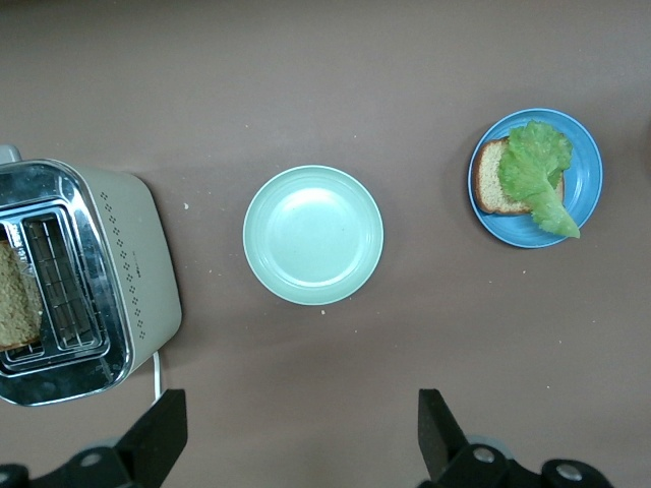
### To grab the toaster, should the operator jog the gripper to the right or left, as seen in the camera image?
left

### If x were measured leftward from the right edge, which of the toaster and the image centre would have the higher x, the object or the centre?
the object

